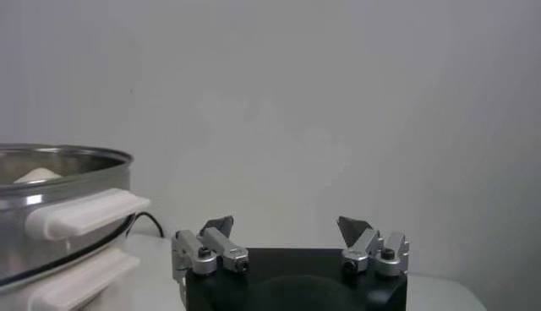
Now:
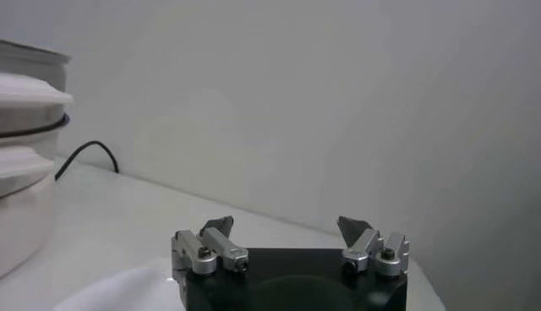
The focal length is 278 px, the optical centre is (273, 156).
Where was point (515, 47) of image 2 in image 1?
[521, 72]
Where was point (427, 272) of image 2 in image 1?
[480, 297]
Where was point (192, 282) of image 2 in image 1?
on the gripper
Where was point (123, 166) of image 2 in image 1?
[166, 228]
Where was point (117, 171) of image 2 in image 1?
[162, 236]
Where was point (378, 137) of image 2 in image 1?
[405, 171]
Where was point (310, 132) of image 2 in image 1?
[339, 175]
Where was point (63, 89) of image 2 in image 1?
[130, 185]
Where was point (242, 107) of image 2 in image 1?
[272, 161]
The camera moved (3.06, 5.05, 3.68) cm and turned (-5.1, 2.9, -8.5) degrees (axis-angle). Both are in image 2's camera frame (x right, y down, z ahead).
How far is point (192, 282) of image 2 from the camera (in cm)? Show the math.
In image 1: it moves with the camera, so can't triangulate
Depth ≈ 13.2 cm
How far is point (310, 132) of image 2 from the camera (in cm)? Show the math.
In image 1: (339, 175)
Lens distortion: small
Corrected for the turn = (339, 175) rotated by (5.1, -2.9, 8.5) degrees = (322, 159)
Parallax in y = 159 − 132 = 27 px
Pixels from centre = 159 − 156 = 3 px
Depth = (focal length × move down − pixels from centre × move ahead) ÷ parallax = (278 × 5.05 − 3 × 3.68) ÷ 27 = (1403.9 − 11.04) ÷ 27 = 1392.86 ÷ 27 = 51.6 cm
